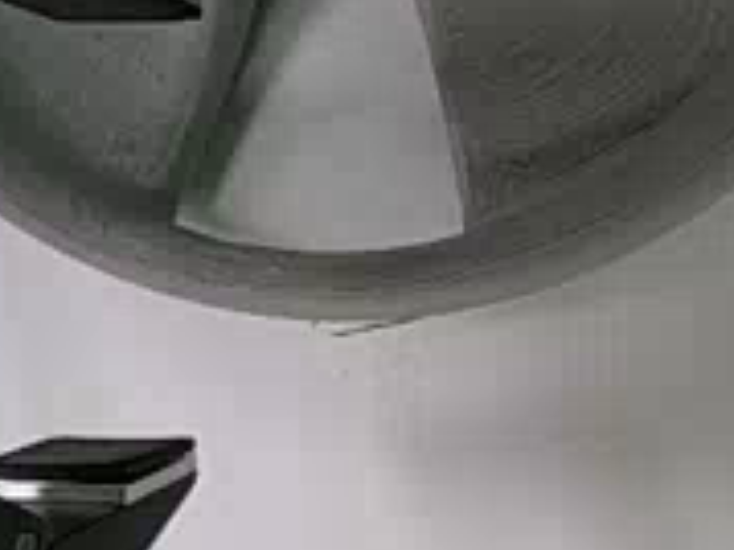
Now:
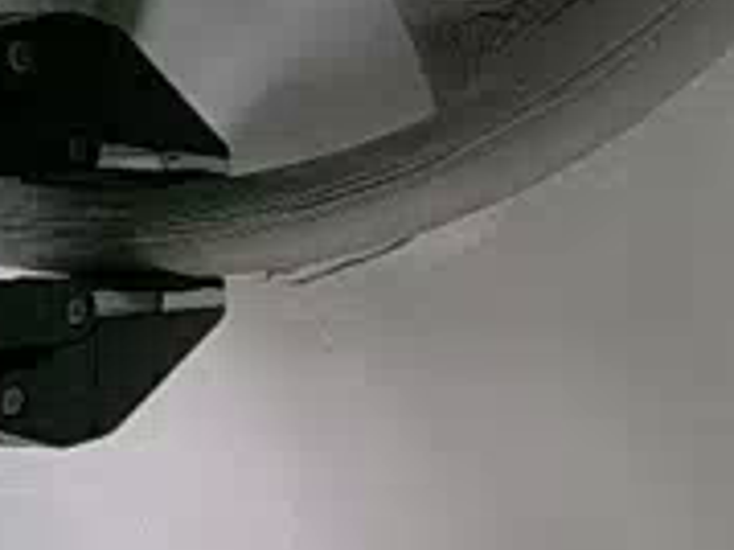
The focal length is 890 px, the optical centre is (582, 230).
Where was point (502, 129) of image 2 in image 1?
[509, 257]
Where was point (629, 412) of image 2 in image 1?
[581, 474]
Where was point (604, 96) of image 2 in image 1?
[587, 245]
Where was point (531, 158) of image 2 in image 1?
[527, 280]
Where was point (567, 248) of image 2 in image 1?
[555, 337]
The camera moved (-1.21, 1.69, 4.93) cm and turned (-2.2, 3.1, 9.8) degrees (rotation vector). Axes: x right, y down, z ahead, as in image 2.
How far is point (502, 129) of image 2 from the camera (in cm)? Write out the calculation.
In image 1: (509, 257)
Lens distortion: small
With the camera's turn undone = (509, 257) rotated by (2.2, -3.1, -9.8) degrees = (463, 239)
Disparity in y = 239 - 129 = 110 px
Pixels from centre = 239 - 230 = 9 px
Depth = (focal length * move down - pixels from centre * move ahead) / disparity = (890 * 1.69 - 9 * 4.93) / 110 = (1504.1 - 44.37) / 110 = 1459.73 / 110 = 13.3 cm
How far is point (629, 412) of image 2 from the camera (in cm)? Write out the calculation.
In image 1: (581, 474)
Lens distortion: small
With the camera's turn undone = (581, 474) rotated by (2.2, -3.1, -9.8) degrees = (572, 439)
Disparity in x = 572 - 629 = -57 px
Pixels from centre = 572 - 582 = -10 px
Depth = (focal length * move right - pixels from centre * move ahead) / disparity = (890 * (-1.21) - (-10) * 4.93) / (-57) = (-1076.9 - (-49.3)) / (-57) = -1027.6 / (-57) = 18.0 cm
